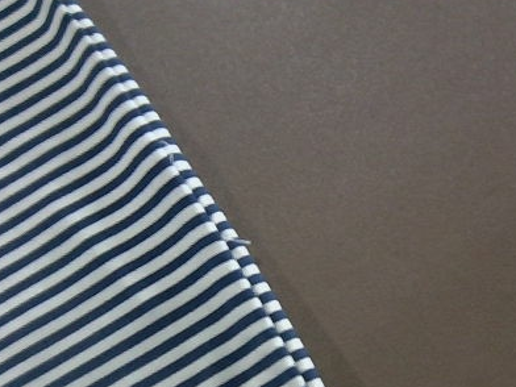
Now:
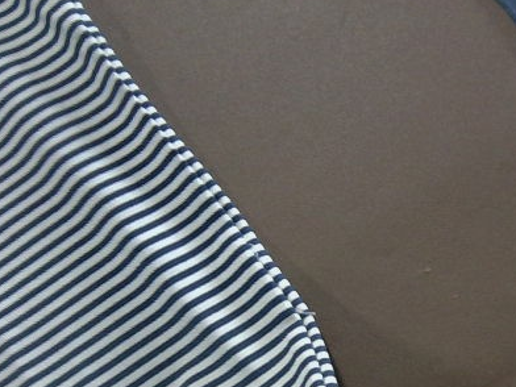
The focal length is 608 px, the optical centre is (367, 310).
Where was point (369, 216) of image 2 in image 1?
[511, 204]
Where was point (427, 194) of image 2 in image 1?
out of view
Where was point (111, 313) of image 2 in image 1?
[140, 362]
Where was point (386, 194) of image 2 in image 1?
out of view
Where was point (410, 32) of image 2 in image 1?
out of view
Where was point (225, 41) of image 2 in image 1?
out of view
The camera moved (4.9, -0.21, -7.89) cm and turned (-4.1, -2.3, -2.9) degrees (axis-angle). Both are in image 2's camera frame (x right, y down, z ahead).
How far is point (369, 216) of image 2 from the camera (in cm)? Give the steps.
Match in image 1: (511, 204)
Lens distortion: small
Corrected for the turn = (511, 204) rotated by (4.1, 2.3, 2.9) degrees = (546, 165)
Shift in x = 546 - 369 = 177 px
Pixels from centre = 546 - 367 = 179 px
Depth = (focal length × move right - pixels from centre × move ahead) / shift = (608 × 4.9 - 179 × (-7.89)) / 177 = (2979.2 - (-1412.31)) / 177 = 4391.51 / 177 = 24.8 cm
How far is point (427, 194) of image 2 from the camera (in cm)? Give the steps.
Match in image 1: out of view, so can't triangulate
Depth by eye ≈ 24.7 cm
